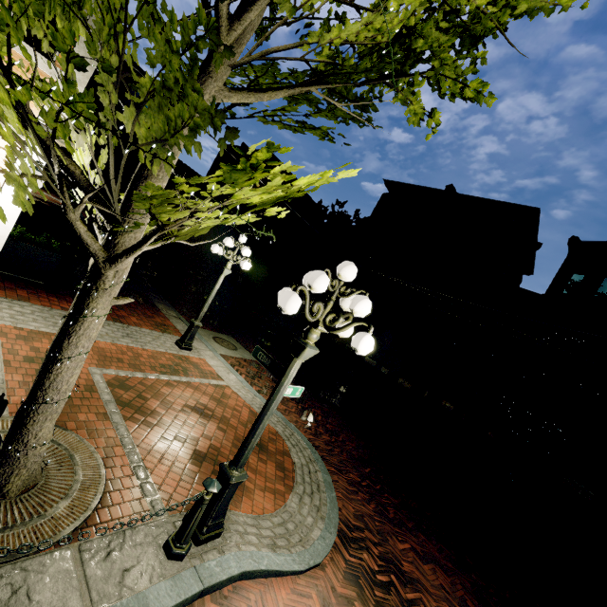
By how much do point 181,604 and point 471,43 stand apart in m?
6.47

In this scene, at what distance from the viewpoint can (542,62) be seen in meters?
73.4

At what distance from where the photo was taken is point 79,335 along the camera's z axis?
2.89 meters

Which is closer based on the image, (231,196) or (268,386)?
(231,196)

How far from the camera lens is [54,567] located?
2625 millimetres

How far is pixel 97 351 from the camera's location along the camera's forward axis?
6.25 metres

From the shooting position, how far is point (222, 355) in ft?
34.1

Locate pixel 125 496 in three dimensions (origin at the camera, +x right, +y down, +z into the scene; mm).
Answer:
(-2113, 2293, 3605)

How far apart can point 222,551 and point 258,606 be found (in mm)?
664

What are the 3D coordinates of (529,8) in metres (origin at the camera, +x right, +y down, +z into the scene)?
(1.97, -2.57, 2.64)

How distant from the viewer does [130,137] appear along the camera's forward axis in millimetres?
2367

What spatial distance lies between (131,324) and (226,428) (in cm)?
441

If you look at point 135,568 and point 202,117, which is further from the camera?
point 135,568

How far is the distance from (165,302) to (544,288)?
90498mm

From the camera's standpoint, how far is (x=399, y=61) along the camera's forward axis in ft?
10.3

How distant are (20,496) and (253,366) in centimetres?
811

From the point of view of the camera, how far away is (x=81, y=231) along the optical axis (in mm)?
2270

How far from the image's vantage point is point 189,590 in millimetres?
2996

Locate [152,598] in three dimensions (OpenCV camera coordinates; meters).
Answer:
(-1.38, 2.70, 2.77)

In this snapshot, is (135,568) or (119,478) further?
(119,478)

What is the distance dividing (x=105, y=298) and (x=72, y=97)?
186 centimetres

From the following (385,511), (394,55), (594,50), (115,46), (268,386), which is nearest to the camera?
(115,46)

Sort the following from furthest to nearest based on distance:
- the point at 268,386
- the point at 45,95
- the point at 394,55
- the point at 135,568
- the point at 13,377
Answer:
the point at 268,386, the point at 13,377, the point at 394,55, the point at 135,568, the point at 45,95
